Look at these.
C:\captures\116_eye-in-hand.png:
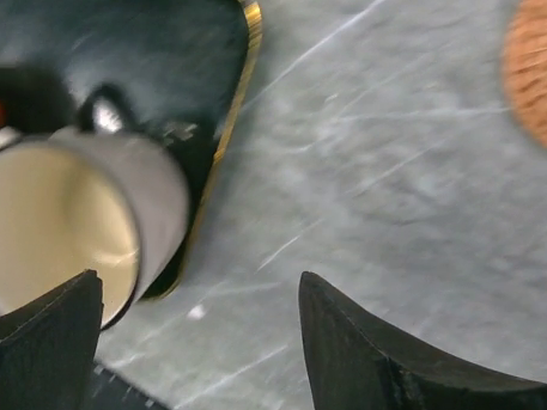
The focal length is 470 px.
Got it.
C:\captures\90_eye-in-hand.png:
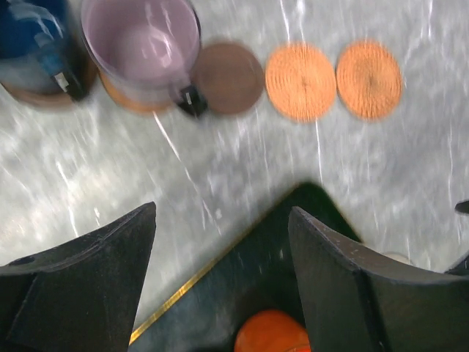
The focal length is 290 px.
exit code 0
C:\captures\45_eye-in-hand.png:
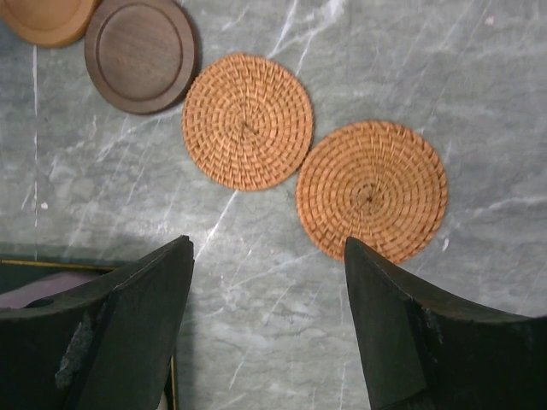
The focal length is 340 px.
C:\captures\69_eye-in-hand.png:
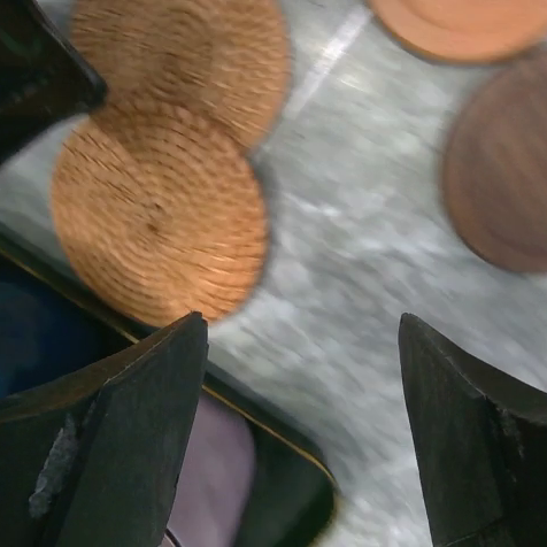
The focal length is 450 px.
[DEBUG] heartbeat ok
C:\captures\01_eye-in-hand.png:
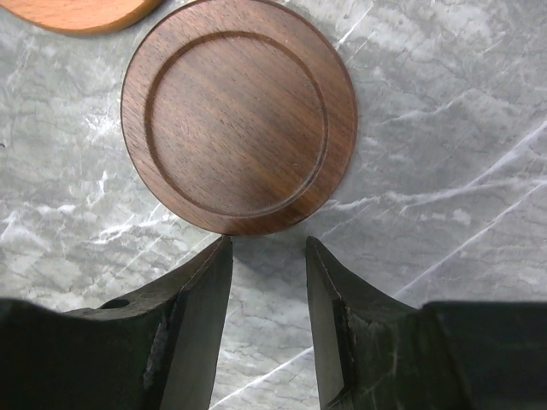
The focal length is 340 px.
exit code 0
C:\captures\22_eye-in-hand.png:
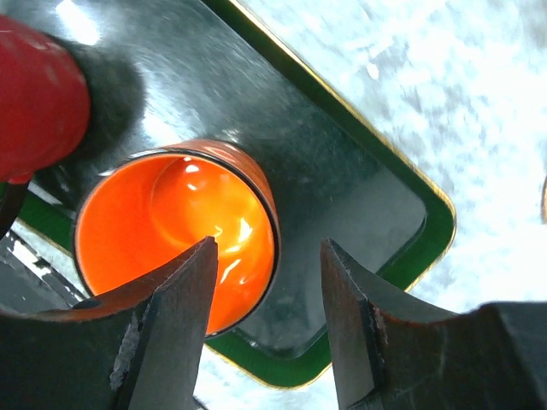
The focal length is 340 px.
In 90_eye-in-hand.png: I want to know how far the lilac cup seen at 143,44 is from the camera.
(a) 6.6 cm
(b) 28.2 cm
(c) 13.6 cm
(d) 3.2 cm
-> b
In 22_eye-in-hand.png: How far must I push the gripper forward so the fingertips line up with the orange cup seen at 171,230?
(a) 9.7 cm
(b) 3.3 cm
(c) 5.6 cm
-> b
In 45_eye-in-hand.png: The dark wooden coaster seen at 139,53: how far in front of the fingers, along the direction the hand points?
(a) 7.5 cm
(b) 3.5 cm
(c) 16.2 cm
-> c
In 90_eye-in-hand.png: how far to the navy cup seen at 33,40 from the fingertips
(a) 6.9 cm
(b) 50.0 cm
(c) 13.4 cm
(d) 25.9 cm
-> d
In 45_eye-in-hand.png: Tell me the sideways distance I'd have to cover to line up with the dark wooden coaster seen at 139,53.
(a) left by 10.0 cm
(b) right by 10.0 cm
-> a
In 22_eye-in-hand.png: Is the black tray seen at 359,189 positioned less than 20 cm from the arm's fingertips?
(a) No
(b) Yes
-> b
